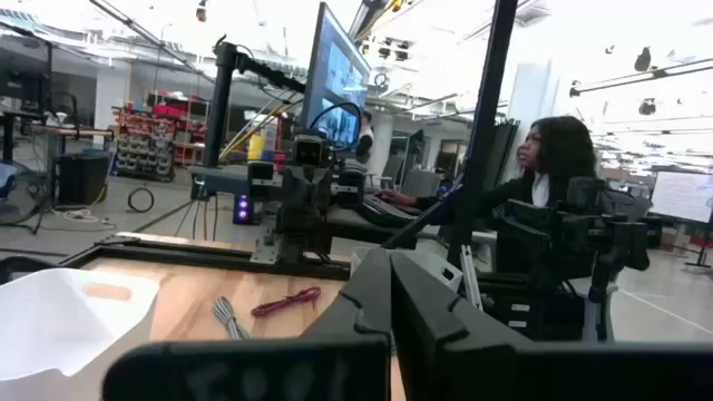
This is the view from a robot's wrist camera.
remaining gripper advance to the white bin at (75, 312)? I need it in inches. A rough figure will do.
Something like 9 inches.
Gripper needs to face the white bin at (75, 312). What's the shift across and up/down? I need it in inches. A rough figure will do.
It needs 13 inches left and 7 inches down.
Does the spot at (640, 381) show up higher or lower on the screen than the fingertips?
The spot at (640, 381) is lower in the camera image.
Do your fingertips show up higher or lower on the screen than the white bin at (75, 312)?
In the image, the fingertips appear higher than the white bin at (75, 312).
